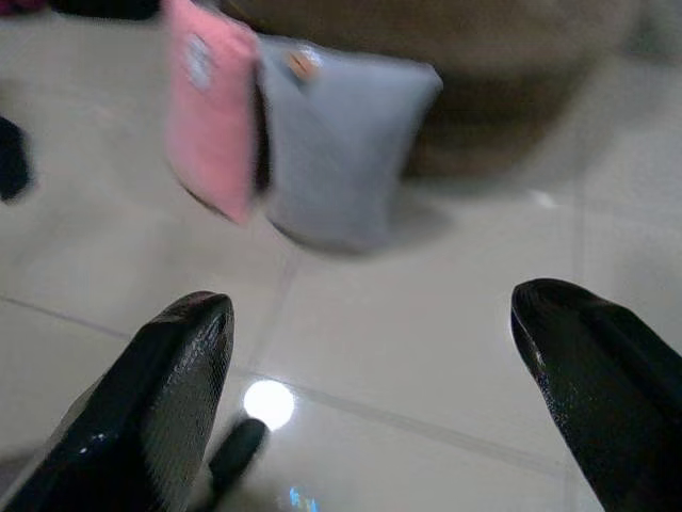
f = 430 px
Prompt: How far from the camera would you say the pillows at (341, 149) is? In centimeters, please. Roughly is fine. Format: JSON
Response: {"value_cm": 69}

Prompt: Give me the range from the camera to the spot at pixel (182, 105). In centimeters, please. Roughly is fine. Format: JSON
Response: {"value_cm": 89}

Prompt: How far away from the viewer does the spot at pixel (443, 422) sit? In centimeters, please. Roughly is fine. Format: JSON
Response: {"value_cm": 78}

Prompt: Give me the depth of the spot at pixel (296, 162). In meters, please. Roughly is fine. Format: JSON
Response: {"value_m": 0.75}

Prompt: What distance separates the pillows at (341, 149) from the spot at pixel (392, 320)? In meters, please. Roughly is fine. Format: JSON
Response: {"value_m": 0.36}

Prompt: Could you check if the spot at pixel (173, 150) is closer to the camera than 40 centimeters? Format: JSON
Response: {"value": false}

